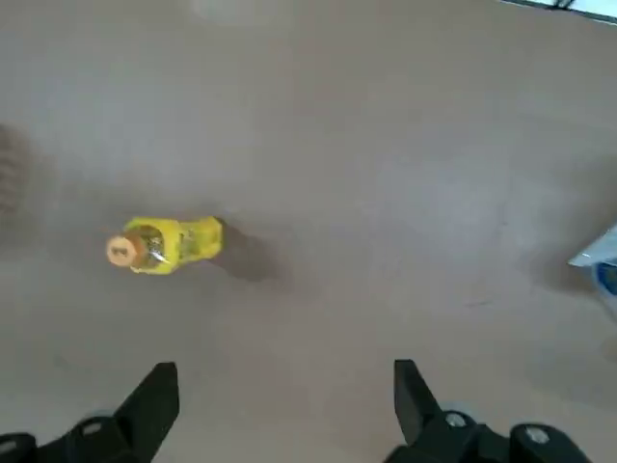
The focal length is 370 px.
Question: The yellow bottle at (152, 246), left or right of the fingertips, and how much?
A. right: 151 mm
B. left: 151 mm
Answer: B. left: 151 mm

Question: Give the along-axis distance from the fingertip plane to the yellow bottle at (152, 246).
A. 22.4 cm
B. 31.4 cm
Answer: A. 22.4 cm

